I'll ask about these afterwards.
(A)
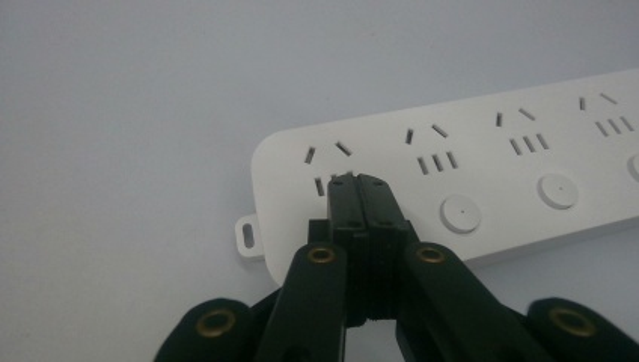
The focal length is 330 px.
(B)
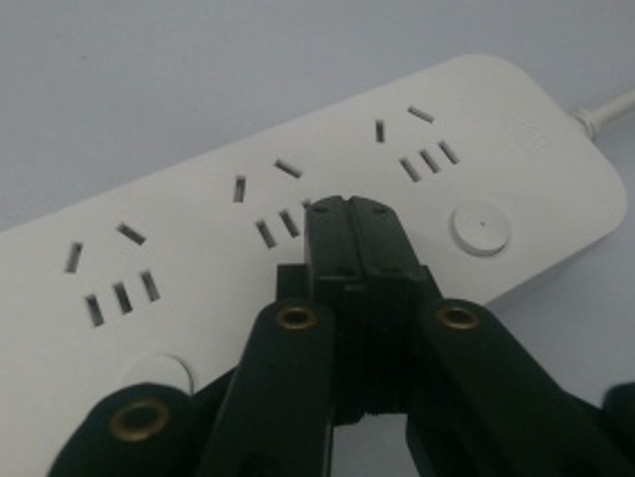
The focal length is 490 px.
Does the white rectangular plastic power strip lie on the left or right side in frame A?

right

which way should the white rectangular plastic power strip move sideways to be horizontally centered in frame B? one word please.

right

